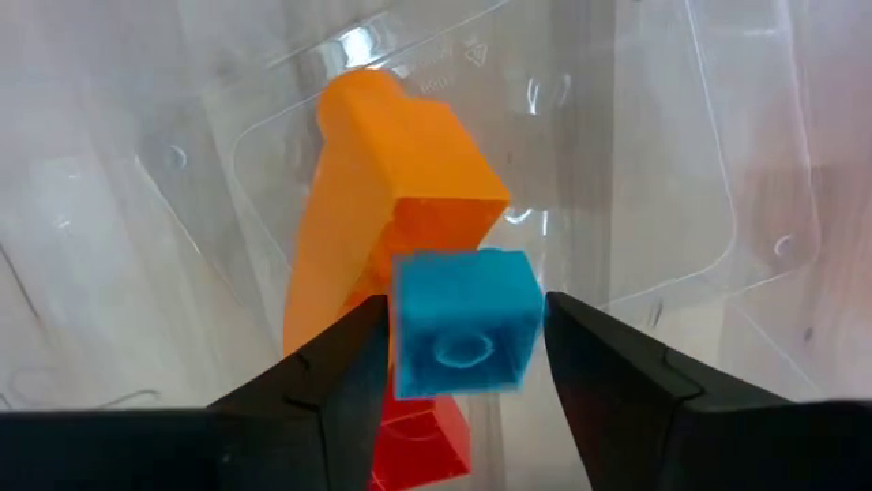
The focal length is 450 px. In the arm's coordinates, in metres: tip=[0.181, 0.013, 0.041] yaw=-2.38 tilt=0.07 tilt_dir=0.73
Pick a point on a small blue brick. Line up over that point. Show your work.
Small blue brick: pixel (466, 343)
Where the gripper would land: (477, 318)
Gap right in the picture ≈ -0.002 m
Gap up in the picture ≈ 0.003 m
Picture right, in the arm's axes = (cos(yaw), sin(yaw)) = (cos(-2.38), sin(-2.38)) = (-0.724, -0.690)
Picture up, in the arm's axes = (-sin(yaw), cos(yaw)) = (0.690, -0.724)
Move = gap right · picture right + gap up · picture up = -0.002 · (-0.724, -0.690) + 0.003 · (0.690, -0.724) = (0.004, -0.001) m
Target = tip + move = (0.181, 0.013) + (0.004, -0.001) = (0.185, 0.012) m
Distance to move = √(0.004² + (-0.001)²) = 0.004 m
Lined up already (within 0.02 m)? 0.004 < 0.02, so yes
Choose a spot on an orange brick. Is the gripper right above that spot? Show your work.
Orange brick: pixel (397, 192)
Where the gripper would land: (477, 318)
Gap right in the picture ≈ -0.017 m
Gap up in the picture ≈ 0.033 m
Picture right, in the arm's axes = (cos(yaw), sin(yaw)) = (cos(-2.38), sin(-2.38)) = (-0.724, -0.690)
Picture up, in the arm's axes = (-sin(yaw), cos(yaw)) = (0.690, -0.724)
Move = gap right · picture right + gap up · picture up = -0.017 · (-0.724, -0.690) + 0.033 · (0.690, -0.724) = (0.035, -0.012) m
Target = tip + move = (0.181, 0.013) + (0.035, -0.012) = (0.216, 0.001) m
Distance to move = √(0.035² + (-0.012)²) = 0.037 m
Lined up (within 0.02 m)? 0.037 ≥ 0.02, so no
